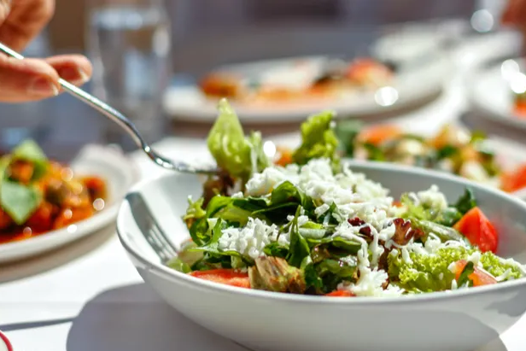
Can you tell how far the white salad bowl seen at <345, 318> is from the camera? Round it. I'd estimate 27 in.
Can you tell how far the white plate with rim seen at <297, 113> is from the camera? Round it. I'd estimate 46 in.
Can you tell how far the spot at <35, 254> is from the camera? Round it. I'd estimate 34 in.
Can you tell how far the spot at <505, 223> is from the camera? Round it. I'd estimate 32 in.
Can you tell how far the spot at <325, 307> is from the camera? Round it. I'd estimate 27 in.
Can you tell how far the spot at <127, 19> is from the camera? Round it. I'd estimate 44 in.
